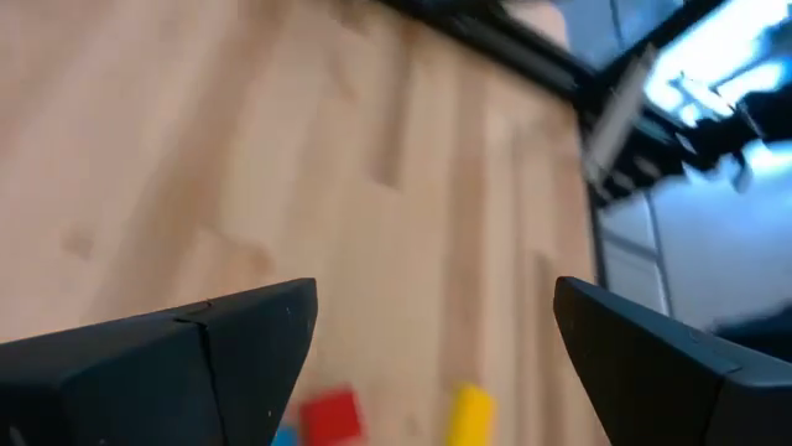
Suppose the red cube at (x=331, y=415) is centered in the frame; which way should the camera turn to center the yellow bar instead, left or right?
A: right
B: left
A
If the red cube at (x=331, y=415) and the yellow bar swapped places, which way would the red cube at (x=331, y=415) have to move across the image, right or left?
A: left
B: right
B
